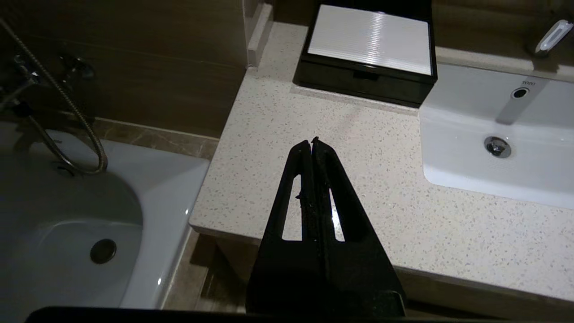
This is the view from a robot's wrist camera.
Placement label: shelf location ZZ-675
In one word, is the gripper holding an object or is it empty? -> Empty
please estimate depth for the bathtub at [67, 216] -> 0.968 meters.
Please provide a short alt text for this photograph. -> A black gripper is held above a pale speckled bathroom counter between a bathtub and a sink.
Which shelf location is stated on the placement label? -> Shelf location ZZ-675
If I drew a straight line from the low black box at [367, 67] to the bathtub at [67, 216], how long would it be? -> 1.049 meters.
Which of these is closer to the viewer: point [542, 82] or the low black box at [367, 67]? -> The low black box at [367, 67].
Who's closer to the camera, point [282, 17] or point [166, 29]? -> Point [166, 29].
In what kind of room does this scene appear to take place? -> The scene appears to take place in a bathroom.
